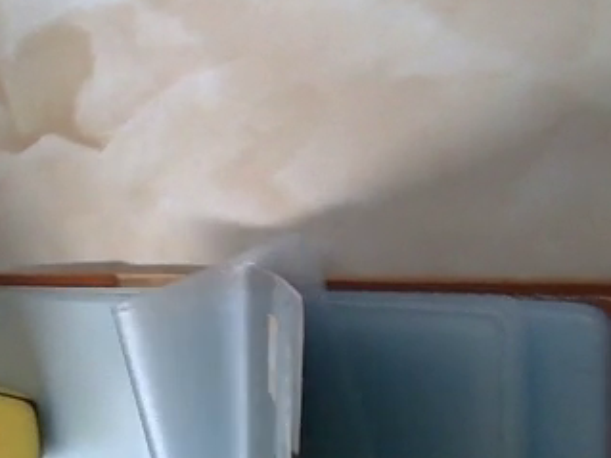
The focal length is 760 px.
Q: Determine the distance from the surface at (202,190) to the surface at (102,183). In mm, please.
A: 26
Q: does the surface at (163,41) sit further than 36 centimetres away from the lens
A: no
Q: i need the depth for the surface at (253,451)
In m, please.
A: 0.132
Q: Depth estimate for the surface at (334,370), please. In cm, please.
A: 12.6
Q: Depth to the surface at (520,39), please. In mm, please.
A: 110
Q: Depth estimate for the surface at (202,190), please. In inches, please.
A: 5.6
